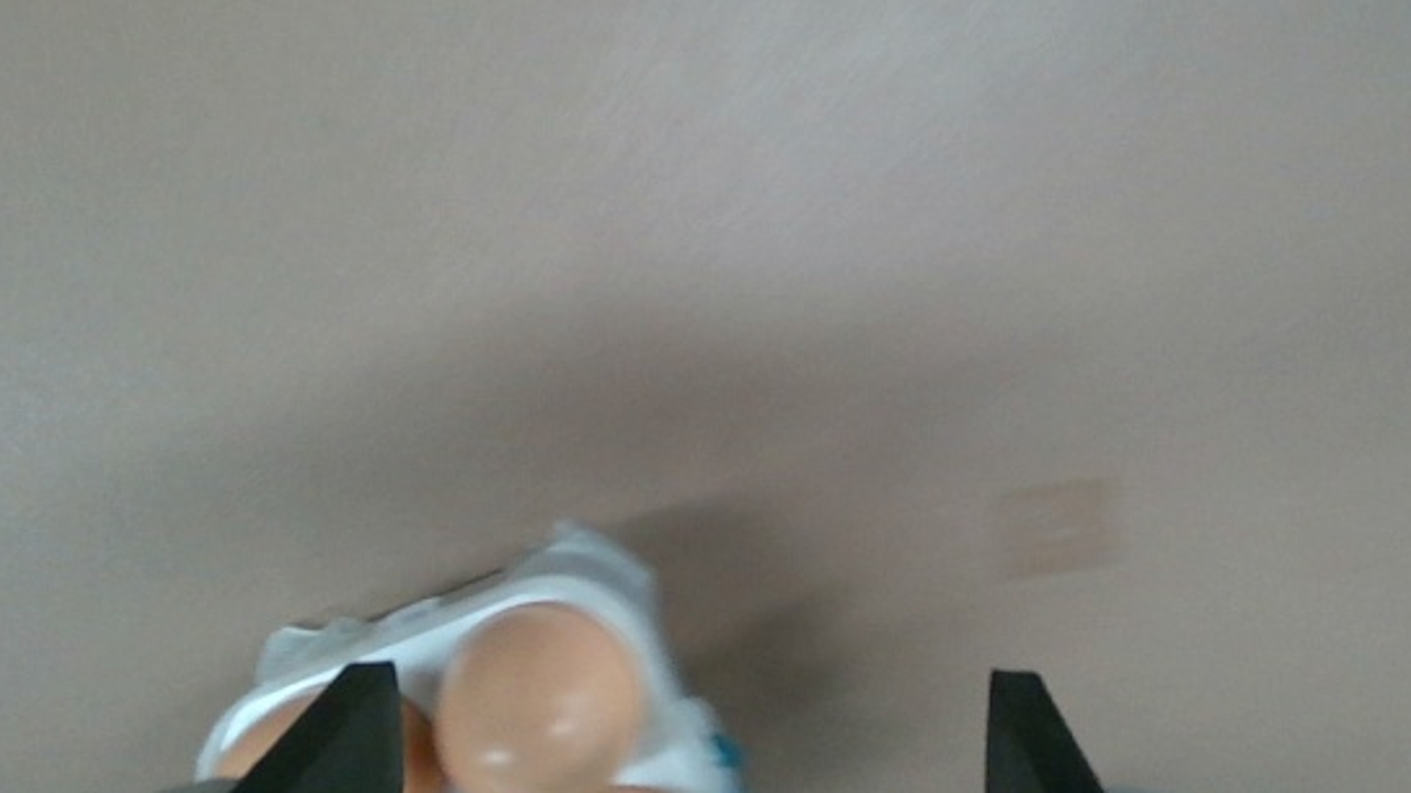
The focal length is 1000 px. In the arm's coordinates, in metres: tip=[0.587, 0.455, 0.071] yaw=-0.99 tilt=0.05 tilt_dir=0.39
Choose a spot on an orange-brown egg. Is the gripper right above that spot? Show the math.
Orange-brown egg: pixel (541, 709)
Spot straight below the gripper: (718, 546)
Gap right in the image ~ -0.032 m
Gap up in the image ~ -0.015 m
Image right, in the arm's axes = (cos(yaw), sin(yaw)) = (cos(-0.99), sin(-0.99)) = (0.549, -0.836)
Image up, in the arm's axes = (-sin(yaw), cos(yaw)) = (0.836, 0.549)
Move = gap right * image right + gap up * image up = -0.032 * (0.549, -0.836) + (-0.015) * (0.836, 0.549) = (-0.030, 0.019) m
New position = tip + move = (0.587, 0.455) + (-0.030, 0.019) = (0.557, 0.474) m
Distance to move = sqrt((-0.030)**2 + 0.019**2) = 0.036 m
Lined up (within 0.02 m)? 0.036 >= 0.02, so no
